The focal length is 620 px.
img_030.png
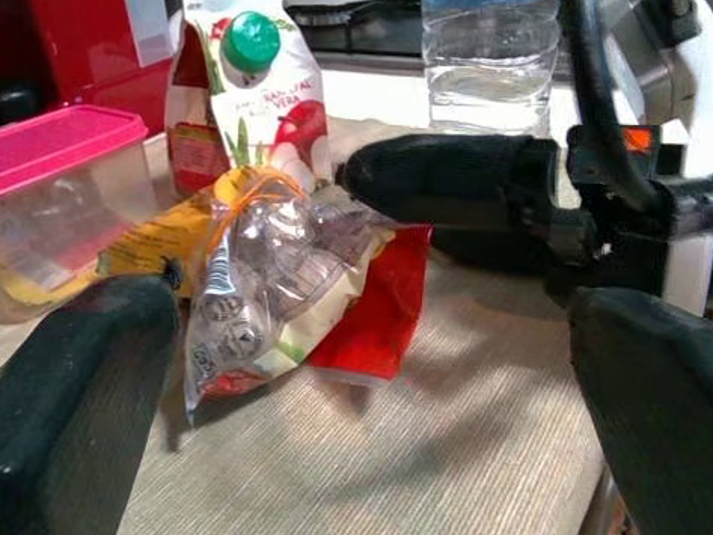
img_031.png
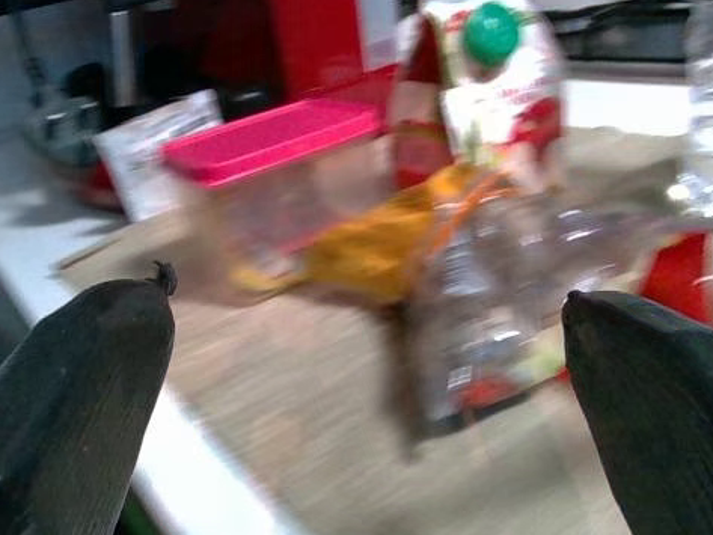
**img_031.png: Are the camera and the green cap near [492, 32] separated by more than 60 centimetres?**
nope

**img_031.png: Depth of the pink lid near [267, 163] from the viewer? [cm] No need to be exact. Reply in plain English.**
Maybe 24 centimetres.

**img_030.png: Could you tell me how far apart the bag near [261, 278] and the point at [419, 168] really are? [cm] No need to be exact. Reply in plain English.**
It's about 6 centimetres.

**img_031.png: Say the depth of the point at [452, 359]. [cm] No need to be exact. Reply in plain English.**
I'd estimate 18 centimetres.

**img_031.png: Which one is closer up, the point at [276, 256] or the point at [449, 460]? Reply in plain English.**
That's the point at [449, 460].

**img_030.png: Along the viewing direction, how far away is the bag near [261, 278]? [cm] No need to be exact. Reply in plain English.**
About 20 centimetres.

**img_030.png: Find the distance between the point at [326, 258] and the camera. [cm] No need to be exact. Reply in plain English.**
Looks like 21 centimetres.

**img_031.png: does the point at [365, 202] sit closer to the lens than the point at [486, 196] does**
nope

